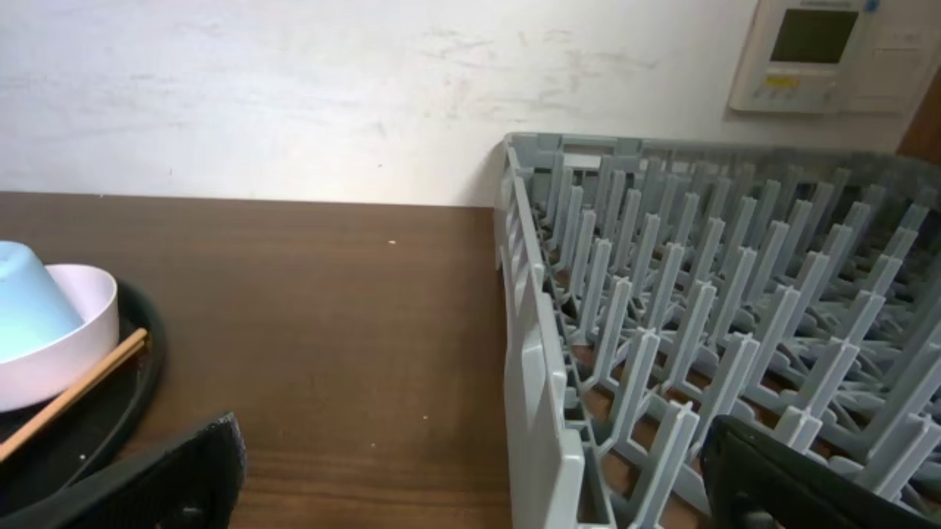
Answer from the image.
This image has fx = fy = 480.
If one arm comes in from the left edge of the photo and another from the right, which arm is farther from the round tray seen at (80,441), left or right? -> right
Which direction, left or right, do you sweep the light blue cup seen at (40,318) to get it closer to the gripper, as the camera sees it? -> right
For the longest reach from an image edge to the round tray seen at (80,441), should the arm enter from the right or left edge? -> right
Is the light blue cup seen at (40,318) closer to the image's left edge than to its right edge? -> yes
